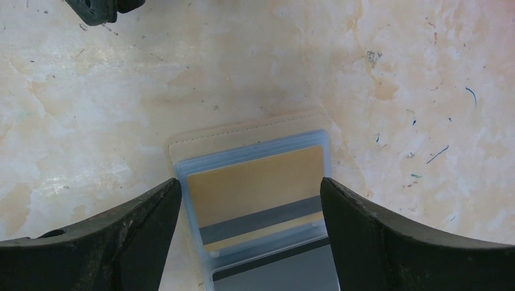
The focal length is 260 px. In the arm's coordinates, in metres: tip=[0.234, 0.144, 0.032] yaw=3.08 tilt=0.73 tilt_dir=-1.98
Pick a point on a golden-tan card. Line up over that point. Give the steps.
Golden-tan card: pixel (255, 182)
Going straight down, the gripper lands at: (245, 177)
Offset right in the image ~ 0.006 m
Offset up in the image ~ -0.004 m
Image right, in the arm's axes = (cos(yaw), sin(yaw)) = (cos(3.08), sin(3.08)) = (-0.998, 0.062)
Image up, in the arm's axes = (-sin(yaw), cos(yaw)) = (-0.062, -0.998)
Move = offset right * image right + offset up * image up = 0.006 * (-0.998, 0.062) + (-0.004) * (-0.062, -0.998) = (-0.006, 0.004) m
Target = tip + move = (0.234, 0.144) + (-0.006, 0.004) = (0.228, 0.148) m
Length of the move = sqrt((-0.006)**2 + 0.004**2) = 0.007 m
Lined up to begin with (within 0.02 m)? 0.007 < 0.02, so yes
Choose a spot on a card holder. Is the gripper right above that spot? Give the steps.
Card holder: pixel (243, 142)
Going straight down, the gripper lands at: (245, 177)
Offset right in the image ~ 0.001 m
Offset up in the image ~ 0.020 m
Image right, in the arm's axes = (cos(yaw), sin(yaw)) = (cos(3.08), sin(3.08)) = (-0.998, 0.062)
Image up, in the arm's axes = (-sin(yaw), cos(yaw)) = (-0.062, -0.998)
Move = offset right * image right + offset up * image up = 0.001 * (-0.998, 0.062) + 0.020 * (-0.062, -0.998) = (-0.002, -0.020) m
Target = tip + move = (0.234, 0.144) + (-0.002, -0.020) = (0.232, 0.124) m
Length of the move = sqrt((-0.002)**2 + (-0.020)**2) = 0.02010 m
Lined up (within 0.02 m)? 0.02010 >= 0.02, so no
